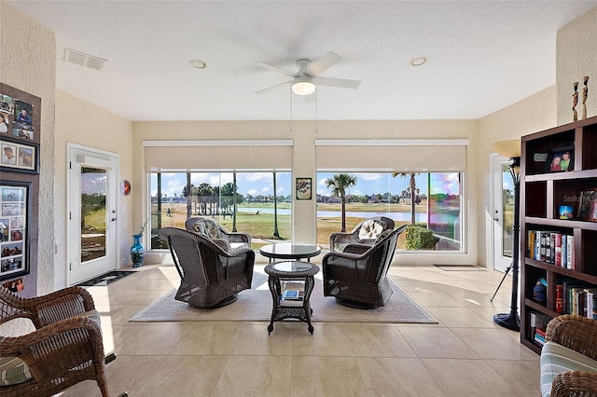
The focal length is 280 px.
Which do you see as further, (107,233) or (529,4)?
(107,233)

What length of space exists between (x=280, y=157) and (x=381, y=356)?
12.5ft

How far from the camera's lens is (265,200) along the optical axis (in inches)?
217

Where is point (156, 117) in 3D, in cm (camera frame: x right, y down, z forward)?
(-258, -146, 513)

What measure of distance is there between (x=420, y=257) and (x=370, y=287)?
267cm

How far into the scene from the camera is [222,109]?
4656 mm

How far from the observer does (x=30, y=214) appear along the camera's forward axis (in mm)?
2293

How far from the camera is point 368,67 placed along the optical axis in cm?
316

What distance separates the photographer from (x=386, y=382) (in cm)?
195

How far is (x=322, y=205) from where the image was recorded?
17.9ft

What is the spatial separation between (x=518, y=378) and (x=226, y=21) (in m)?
3.51

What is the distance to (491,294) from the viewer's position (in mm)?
3674

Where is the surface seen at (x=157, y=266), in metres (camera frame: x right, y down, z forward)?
(-2.61, 1.25, 5.22)

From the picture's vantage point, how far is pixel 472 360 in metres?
2.21

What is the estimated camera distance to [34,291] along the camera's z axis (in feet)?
7.71

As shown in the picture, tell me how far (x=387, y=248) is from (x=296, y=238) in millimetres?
2508

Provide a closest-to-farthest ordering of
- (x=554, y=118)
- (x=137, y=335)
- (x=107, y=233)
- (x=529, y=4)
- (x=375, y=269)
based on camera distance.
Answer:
(x=529, y=4) → (x=137, y=335) → (x=375, y=269) → (x=554, y=118) → (x=107, y=233)

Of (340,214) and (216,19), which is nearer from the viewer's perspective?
(216,19)

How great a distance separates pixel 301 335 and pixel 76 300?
1.77 meters

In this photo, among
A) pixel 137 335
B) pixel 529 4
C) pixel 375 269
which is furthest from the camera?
pixel 375 269

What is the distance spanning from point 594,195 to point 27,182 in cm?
433

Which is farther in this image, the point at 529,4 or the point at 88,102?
the point at 88,102

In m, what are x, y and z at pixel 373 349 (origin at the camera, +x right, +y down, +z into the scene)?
(0.62, 1.26, 2.35)
